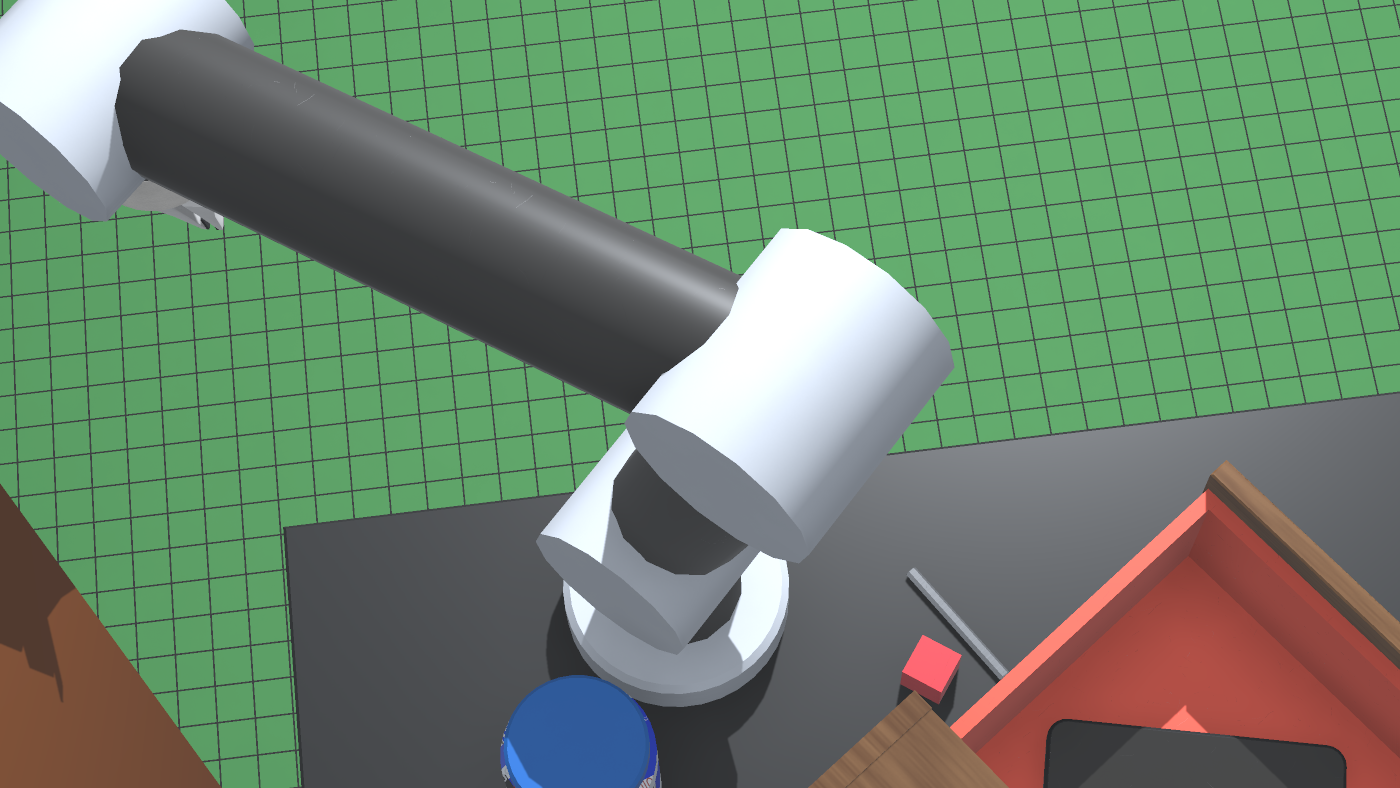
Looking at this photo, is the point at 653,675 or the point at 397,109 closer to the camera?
the point at 653,675

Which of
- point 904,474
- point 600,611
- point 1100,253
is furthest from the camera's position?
point 1100,253

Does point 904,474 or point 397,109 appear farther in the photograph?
point 397,109

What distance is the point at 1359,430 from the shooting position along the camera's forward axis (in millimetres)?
1666

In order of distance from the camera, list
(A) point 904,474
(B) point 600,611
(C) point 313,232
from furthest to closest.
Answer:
(A) point 904,474, (B) point 600,611, (C) point 313,232

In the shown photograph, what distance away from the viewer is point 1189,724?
1475 millimetres

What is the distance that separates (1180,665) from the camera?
4.878 feet

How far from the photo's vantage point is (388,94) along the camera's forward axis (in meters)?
2.671

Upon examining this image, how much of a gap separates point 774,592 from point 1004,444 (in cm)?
17.5

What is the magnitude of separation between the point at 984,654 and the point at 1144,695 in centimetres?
15.0

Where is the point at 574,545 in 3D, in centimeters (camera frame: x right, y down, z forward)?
(-6.5, 7.8, 145.0)

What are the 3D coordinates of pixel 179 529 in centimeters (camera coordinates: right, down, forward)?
(-46.4, 12.1, 251.2)

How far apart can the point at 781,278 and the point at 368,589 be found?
53.1 centimetres

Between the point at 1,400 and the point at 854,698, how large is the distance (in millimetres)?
1206

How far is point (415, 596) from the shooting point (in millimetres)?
1639

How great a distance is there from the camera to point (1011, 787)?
1.464 m

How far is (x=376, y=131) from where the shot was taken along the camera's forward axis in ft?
4.127

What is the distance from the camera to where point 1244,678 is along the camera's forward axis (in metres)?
1.483

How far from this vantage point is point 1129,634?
58.81 inches

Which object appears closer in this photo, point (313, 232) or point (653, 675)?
point (313, 232)

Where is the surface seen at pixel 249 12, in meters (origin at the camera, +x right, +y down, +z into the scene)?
(-0.433, -0.367, 2.707)

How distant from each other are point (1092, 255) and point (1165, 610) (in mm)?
1129

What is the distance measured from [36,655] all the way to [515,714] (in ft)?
0.986
